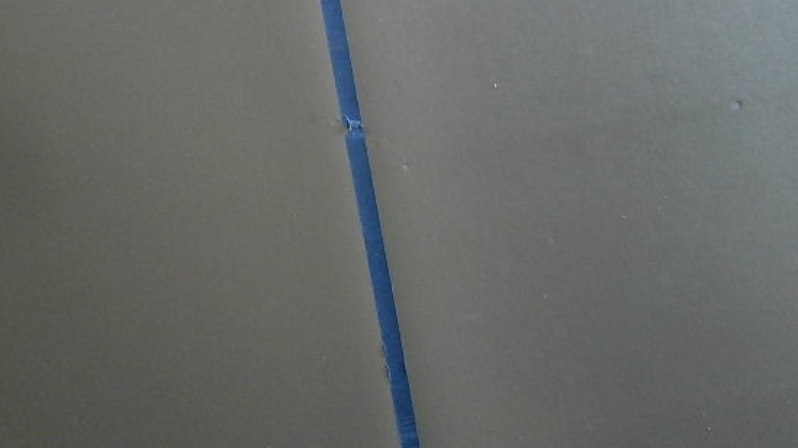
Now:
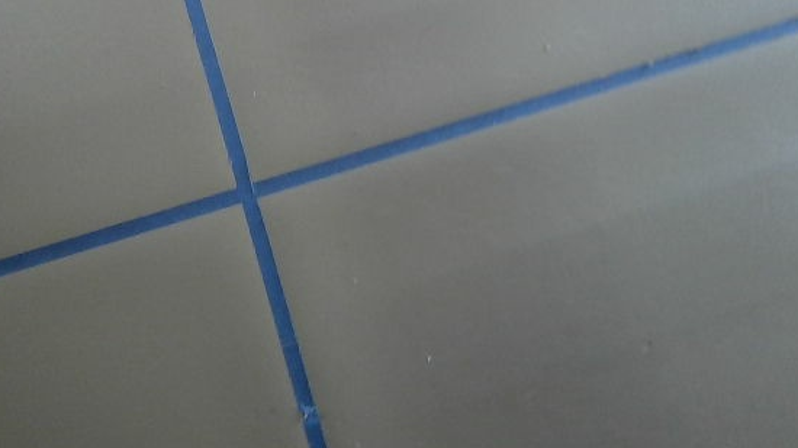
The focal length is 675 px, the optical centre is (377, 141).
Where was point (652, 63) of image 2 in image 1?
out of view
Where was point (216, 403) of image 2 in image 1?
[249, 102]
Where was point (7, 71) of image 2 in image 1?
out of view
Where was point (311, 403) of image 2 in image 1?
[357, 116]
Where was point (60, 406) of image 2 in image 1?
[67, 82]
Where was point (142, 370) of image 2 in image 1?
[166, 54]
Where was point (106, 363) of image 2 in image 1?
[124, 40]
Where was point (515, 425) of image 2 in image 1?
[580, 169]
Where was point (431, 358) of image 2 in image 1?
[497, 85]
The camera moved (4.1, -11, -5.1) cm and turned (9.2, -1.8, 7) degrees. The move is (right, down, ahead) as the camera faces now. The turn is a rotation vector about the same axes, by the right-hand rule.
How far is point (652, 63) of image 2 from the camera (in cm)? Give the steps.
In image 1: out of view, so can't triangulate
Depth ≈ 43.1 cm
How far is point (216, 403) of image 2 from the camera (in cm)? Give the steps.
In image 1: (249, 102)
Lens distortion: small
Without the rotation = (249, 102) rotated by (-9.2, 1.8, -7) degrees = (273, 225)
Parallax in y = 225 - 403 = -178 px
Pixels from centre = 225 - 141 = 84 px
Depth = (focal length × move down - pixels from centre × move ahead) / parallax = (675 × (-11) - 84 × (-5.1)) / (-178) = (-7425 - (-428.4)) / (-178) = -6996.6 / (-178) = 39.3 cm
